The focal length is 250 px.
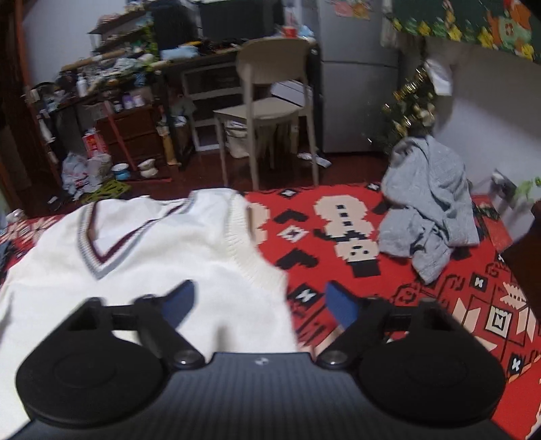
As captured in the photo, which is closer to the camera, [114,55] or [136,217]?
[136,217]

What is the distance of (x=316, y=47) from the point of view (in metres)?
1.167

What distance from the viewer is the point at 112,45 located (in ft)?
4.442

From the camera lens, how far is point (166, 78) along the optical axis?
1326 millimetres

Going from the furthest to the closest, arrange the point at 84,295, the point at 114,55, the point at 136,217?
1. the point at 114,55
2. the point at 136,217
3. the point at 84,295

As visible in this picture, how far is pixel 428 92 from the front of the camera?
953 mm

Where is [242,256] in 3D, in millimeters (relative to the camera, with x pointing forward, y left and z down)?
(253, 19, 34)

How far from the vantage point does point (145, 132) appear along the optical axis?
1.556 m

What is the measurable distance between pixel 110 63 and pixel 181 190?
1.234 m

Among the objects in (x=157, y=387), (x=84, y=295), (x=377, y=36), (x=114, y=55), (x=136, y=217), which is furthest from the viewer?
(x=114, y=55)

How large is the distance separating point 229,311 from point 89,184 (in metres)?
2.057

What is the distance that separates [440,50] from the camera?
72.4cm

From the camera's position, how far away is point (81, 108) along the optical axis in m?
1.715

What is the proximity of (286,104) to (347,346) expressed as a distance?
118.6 centimetres

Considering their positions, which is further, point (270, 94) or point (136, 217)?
point (270, 94)

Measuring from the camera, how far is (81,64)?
131.5 centimetres

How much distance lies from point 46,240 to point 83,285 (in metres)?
0.132

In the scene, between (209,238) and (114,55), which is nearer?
(209,238)

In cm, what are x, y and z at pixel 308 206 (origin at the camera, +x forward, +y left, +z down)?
(32.6, -6.2, -2.2)

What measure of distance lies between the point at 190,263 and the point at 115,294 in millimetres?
93

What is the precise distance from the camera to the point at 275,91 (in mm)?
1345

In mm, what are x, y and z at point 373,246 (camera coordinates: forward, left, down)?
(254, -122, 26)

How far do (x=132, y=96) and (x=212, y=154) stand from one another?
2.493 ft
